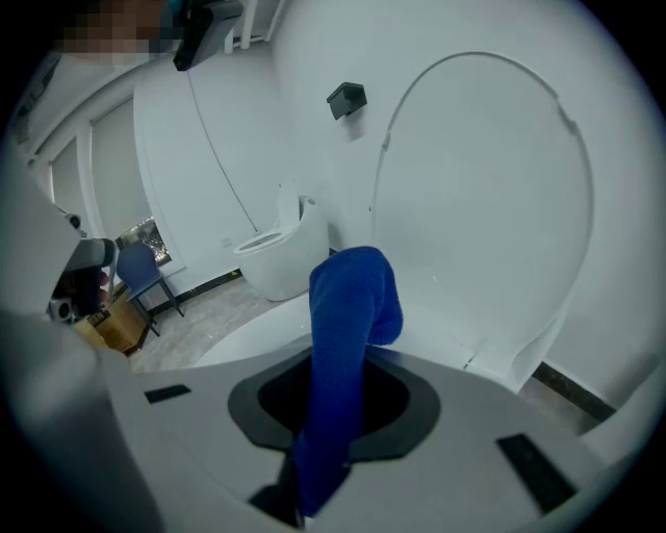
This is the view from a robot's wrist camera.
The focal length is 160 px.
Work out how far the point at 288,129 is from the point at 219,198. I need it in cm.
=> My estimate is 100.3 cm.
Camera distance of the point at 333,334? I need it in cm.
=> Close to 7.8 cm.
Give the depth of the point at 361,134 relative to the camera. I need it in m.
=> Maybe 0.638 m.
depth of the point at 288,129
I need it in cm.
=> It's 127.0 cm away.
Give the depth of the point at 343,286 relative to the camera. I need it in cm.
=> Approximately 8.9 cm.
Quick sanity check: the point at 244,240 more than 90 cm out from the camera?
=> Yes.
